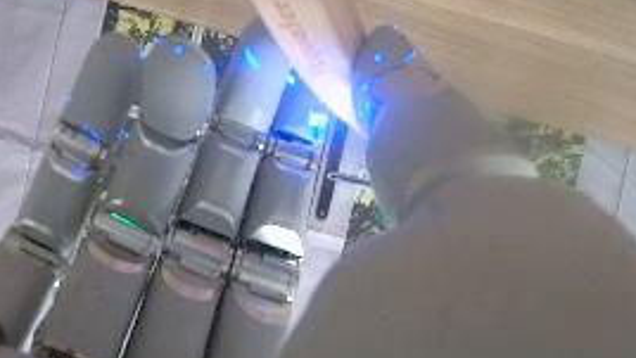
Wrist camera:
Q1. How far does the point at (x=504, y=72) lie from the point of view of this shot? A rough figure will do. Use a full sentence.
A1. The camera is separated from the point at (x=504, y=72) by 567 millimetres.

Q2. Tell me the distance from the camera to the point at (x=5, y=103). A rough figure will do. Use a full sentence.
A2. From where the picture was taken, the point at (x=5, y=103) is about 584 millimetres away.

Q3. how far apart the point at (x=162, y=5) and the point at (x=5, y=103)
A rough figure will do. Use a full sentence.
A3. The 3D distance between the point at (x=162, y=5) and the point at (x=5, y=103) comes to 214 millimetres.

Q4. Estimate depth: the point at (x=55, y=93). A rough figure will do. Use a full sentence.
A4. The image puts the point at (x=55, y=93) at a depth of 593 millimetres.

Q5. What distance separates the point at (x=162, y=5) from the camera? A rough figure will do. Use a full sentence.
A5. Measured from the camera, the point at (x=162, y=5) is 593 millimetres away.

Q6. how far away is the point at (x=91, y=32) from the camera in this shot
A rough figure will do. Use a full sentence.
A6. The point at (x=91, y=32) sits 609 millimetres from the camera.

